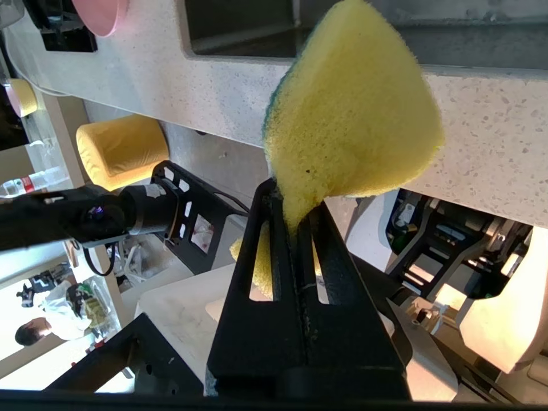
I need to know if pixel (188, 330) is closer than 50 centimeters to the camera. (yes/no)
yes
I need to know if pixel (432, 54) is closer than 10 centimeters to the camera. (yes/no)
no
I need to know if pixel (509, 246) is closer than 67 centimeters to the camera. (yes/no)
no
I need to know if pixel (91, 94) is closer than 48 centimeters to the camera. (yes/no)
no
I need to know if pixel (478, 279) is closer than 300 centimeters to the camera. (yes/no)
yes
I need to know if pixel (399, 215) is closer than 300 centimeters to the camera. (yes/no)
yes
